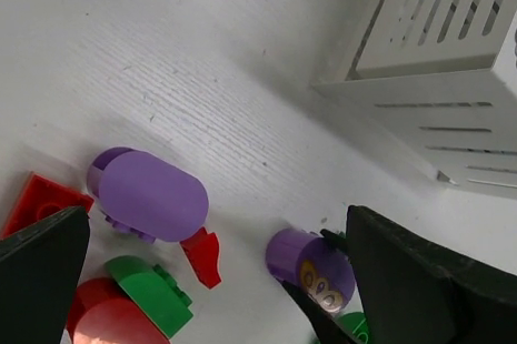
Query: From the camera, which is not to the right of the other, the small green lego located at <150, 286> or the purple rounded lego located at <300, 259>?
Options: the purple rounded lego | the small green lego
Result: the small green lego
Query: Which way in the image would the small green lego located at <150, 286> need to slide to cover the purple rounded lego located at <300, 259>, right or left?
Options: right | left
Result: right
